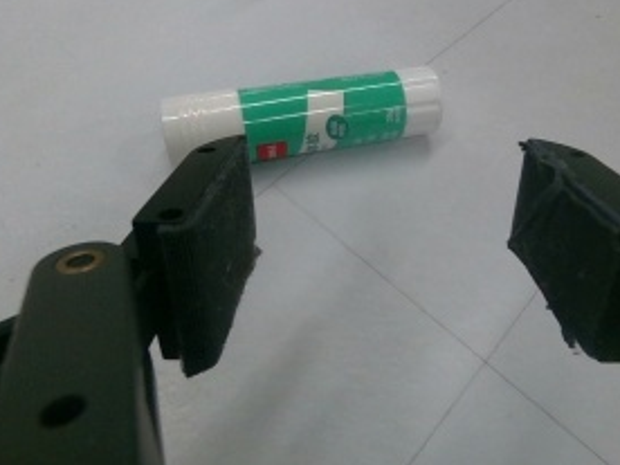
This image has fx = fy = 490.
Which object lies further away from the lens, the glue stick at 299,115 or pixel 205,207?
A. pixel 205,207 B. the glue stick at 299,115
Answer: B
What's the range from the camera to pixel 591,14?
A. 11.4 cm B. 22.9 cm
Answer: B
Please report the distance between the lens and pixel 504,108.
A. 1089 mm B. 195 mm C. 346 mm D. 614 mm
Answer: B
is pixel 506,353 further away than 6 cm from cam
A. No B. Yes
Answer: B
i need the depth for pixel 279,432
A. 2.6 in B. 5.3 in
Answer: B
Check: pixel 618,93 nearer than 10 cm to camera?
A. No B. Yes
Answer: A
